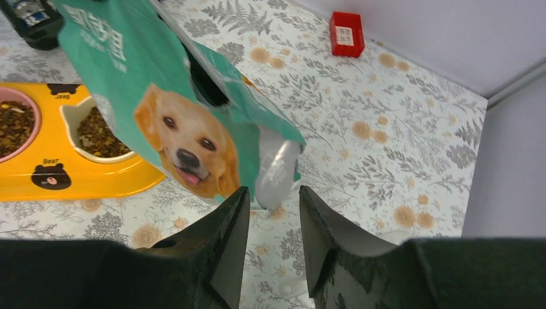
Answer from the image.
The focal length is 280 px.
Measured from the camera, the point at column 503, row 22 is 20.4 in away.
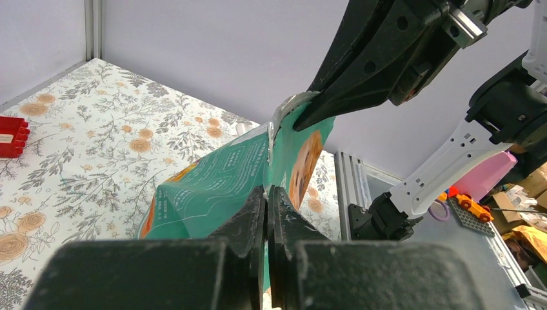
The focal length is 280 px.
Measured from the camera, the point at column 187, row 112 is 27.8 in away.
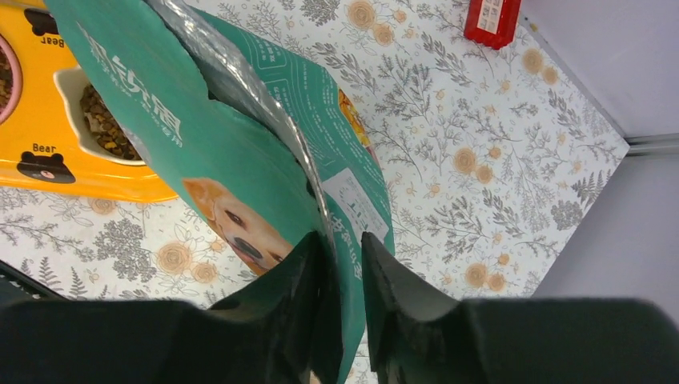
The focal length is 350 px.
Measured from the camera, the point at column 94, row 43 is 6.0 in away.
